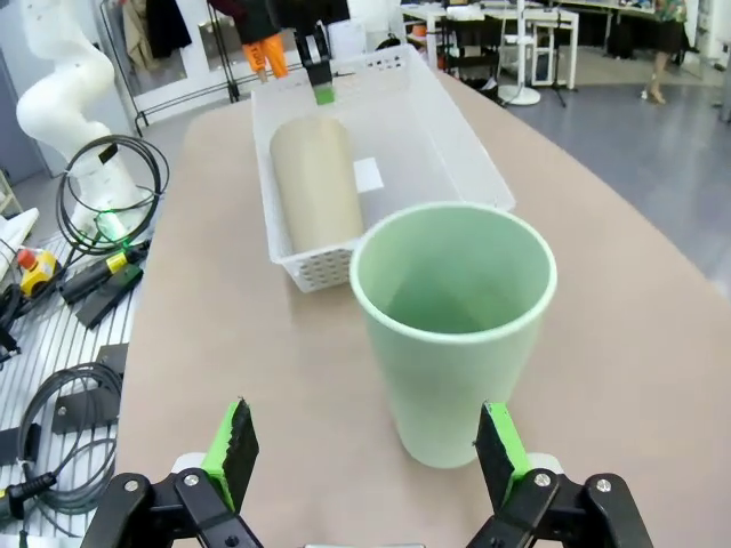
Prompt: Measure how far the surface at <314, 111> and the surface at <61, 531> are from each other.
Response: 25.2 inches

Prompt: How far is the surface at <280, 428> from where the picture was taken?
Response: 11.7 inches

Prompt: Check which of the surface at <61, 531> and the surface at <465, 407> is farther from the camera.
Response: the surface at <61, 531>

